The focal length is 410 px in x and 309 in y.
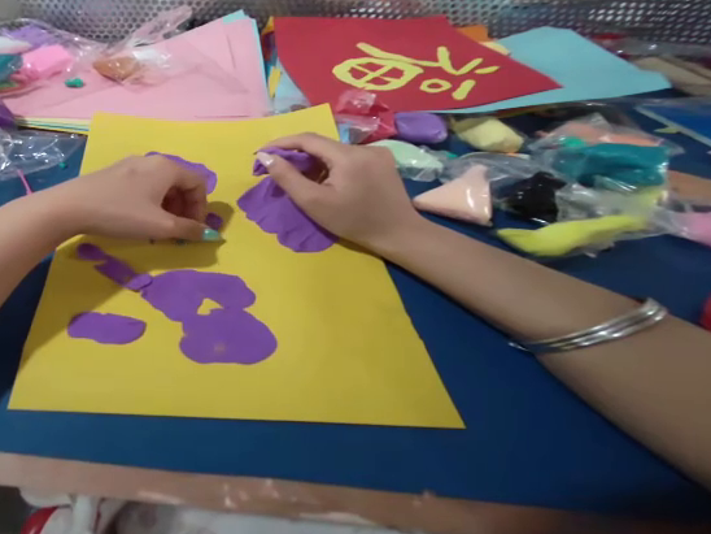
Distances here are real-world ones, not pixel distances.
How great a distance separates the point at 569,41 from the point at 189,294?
531 mm

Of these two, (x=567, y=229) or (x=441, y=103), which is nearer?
(x=567, y=229)

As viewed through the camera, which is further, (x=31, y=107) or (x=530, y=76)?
(x=530, y=76)

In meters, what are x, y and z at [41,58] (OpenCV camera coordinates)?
(-0.301, -0.284, 0.310)

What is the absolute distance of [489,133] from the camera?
0.431 meters

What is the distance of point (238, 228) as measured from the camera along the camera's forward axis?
0.288 metres

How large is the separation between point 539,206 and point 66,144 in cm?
35.2

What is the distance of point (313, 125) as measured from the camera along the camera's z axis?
0.352m

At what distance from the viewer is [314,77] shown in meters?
0.434

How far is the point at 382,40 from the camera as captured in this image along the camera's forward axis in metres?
0.491

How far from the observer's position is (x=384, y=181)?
0.279m

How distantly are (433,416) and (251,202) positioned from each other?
185mm

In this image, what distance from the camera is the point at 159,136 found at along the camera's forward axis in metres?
0.310

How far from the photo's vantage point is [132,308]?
0.729 feet

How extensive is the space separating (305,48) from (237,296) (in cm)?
41.5

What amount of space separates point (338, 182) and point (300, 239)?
0.061 m

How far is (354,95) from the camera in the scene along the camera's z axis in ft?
1.237

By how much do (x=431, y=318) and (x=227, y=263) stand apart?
11.9 cm

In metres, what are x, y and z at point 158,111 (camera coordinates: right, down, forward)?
(-0.164, -0.186, 0.336)

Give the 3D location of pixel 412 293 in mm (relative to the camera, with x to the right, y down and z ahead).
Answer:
(30, 19, 300)
